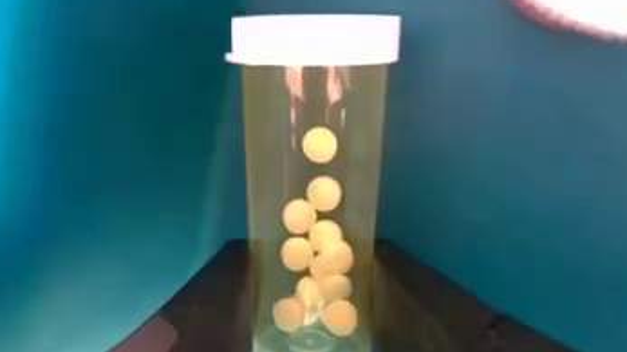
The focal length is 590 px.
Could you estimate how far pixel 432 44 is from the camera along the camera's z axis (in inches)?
4.16

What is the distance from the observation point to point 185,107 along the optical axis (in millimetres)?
105

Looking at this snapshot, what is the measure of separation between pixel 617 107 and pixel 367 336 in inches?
2.18

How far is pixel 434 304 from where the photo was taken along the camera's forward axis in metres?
0.079

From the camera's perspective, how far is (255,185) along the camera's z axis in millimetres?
91

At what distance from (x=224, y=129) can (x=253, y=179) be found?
0.029m

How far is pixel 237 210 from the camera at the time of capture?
0.120 m

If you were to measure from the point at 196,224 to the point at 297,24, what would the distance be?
0.184ft

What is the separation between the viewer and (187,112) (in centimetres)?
10.6

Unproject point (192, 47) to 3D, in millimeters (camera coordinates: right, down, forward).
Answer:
(-22, -23, 101)

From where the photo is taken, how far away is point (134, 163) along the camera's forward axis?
0.095 m

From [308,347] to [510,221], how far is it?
0.043m

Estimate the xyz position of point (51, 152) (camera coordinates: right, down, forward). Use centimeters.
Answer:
(-3.6, -0.3, 7.7)

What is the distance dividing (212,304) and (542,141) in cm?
6.4

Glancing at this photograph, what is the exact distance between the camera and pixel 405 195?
113mm

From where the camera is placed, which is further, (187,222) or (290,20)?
(187,222)

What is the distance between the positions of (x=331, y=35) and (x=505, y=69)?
0.130ft

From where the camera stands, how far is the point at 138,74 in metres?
0.090

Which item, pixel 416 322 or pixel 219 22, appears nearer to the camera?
pixel 416 322

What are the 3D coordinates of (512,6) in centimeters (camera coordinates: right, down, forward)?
(3.3, -2.8, 10.1)
